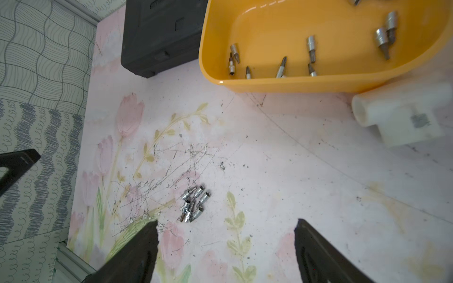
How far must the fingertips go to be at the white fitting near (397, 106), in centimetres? 18.6
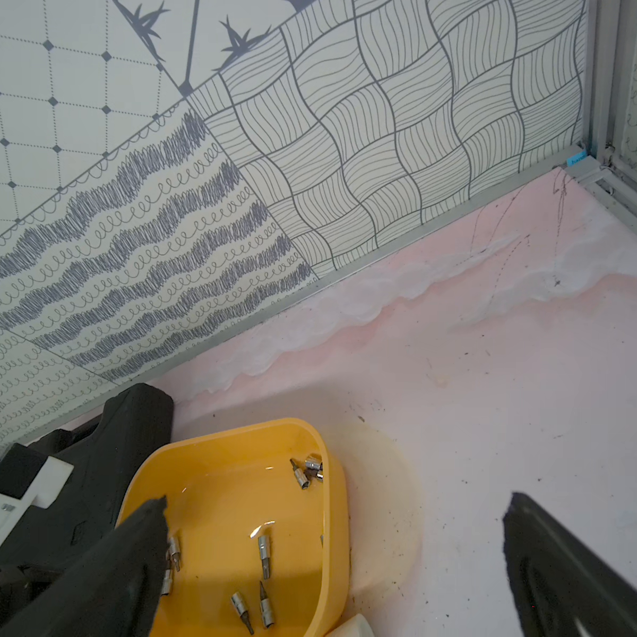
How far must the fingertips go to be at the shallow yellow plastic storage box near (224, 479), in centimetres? 35.6
